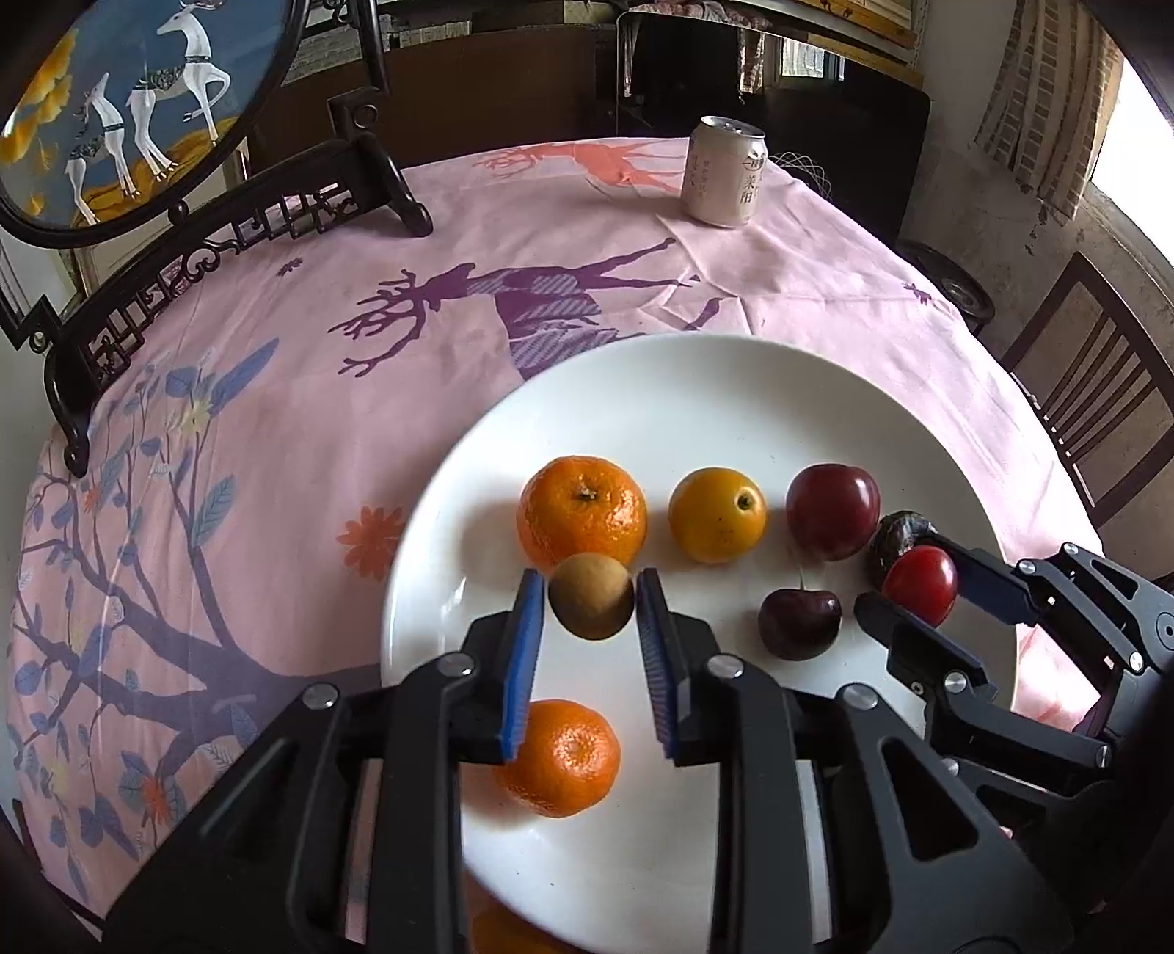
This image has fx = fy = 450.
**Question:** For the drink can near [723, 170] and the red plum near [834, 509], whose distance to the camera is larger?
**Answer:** The drink can

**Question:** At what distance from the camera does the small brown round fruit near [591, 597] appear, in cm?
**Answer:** ~11.3 centimeters

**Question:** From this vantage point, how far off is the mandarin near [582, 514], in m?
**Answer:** ~0.143 meters

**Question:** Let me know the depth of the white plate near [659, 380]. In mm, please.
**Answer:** ~197 millimeters

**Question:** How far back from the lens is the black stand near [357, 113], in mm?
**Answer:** ~254 millimeters

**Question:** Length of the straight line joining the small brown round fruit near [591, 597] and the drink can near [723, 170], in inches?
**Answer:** ~13.1 inches

